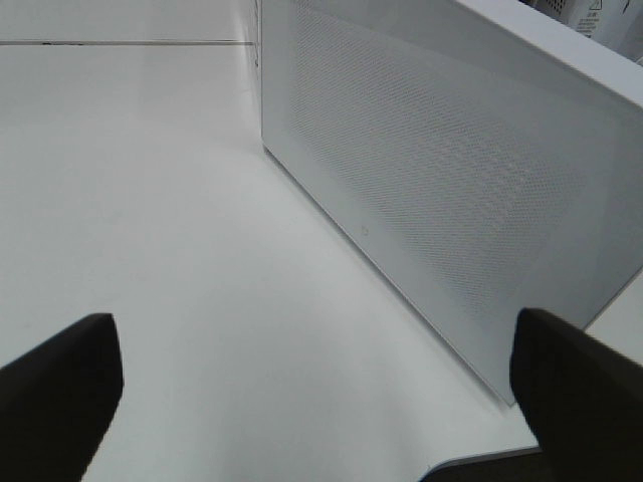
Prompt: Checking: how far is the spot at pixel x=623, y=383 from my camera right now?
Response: 8.5 cm or so.

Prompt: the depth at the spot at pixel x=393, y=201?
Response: Approximately 36.3 cm.

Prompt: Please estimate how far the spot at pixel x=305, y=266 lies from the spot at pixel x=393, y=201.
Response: Roughly 10.6 cm.

